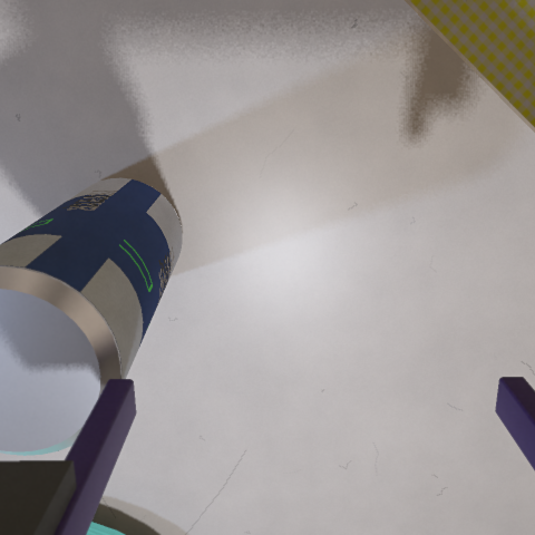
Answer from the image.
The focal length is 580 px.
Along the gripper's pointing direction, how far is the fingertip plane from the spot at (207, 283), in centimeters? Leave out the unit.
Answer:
13.7
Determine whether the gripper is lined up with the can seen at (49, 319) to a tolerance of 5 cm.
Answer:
no
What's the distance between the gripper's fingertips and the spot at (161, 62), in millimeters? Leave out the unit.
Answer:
169
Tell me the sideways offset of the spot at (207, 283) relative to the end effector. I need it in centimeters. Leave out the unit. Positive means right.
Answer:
-4.2
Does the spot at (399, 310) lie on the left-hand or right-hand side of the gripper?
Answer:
right
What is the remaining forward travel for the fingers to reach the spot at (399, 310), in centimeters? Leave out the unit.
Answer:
14.0
